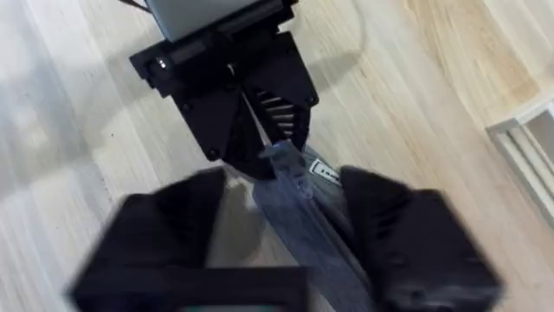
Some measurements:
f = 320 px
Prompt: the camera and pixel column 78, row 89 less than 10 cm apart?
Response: no

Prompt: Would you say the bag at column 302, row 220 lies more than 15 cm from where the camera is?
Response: yes

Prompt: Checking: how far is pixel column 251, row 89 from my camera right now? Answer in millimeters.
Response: 207 mm

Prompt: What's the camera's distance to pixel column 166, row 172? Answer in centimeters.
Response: 30.7 cm

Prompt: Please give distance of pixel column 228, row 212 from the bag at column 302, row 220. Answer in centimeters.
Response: 9.6 cm

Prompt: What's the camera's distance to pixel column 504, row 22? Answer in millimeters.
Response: 363 mm

